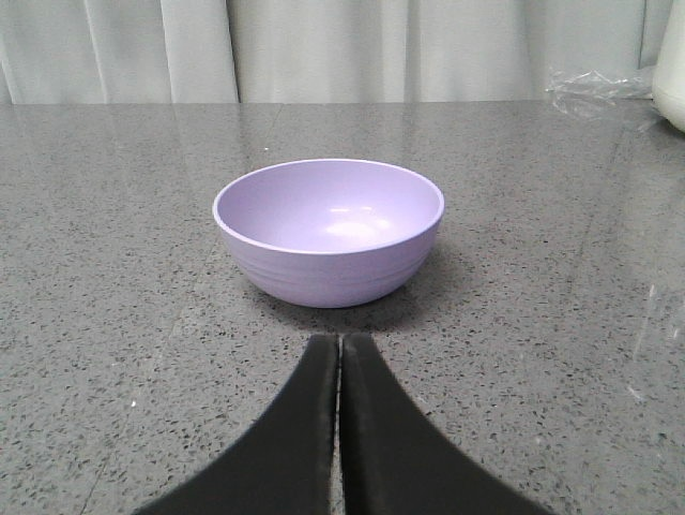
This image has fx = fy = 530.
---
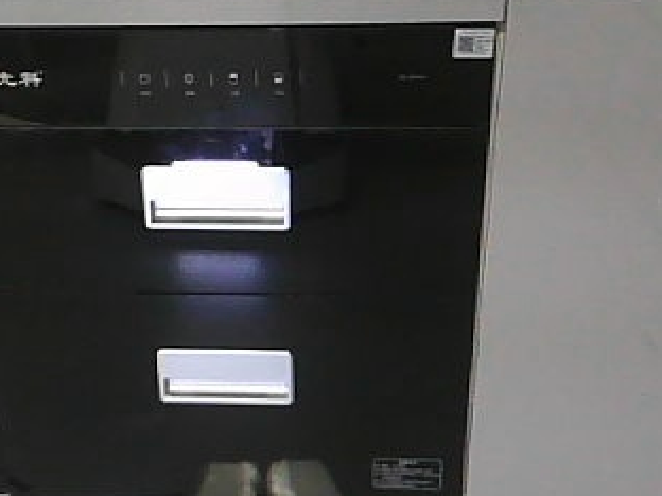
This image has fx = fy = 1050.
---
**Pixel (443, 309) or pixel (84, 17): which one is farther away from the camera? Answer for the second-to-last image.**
pixel (84, 17)

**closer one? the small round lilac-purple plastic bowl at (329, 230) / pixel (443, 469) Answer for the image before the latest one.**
pixel (443, 469)

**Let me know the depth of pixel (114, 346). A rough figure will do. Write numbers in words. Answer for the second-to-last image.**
two hundred eighty-nine millimetres

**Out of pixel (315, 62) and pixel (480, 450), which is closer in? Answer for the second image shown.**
pixel (315, 62)

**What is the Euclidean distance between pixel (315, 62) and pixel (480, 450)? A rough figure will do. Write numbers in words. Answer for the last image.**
five hundred thirty millimetres

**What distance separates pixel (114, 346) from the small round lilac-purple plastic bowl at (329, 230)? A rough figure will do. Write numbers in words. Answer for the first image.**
one hundred fifty-two millimetres

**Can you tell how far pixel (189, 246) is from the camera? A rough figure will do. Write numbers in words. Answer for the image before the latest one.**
three hundred eighty-seven millimetres

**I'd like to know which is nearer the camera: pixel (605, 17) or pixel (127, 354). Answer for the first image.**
pixel (127, 354)

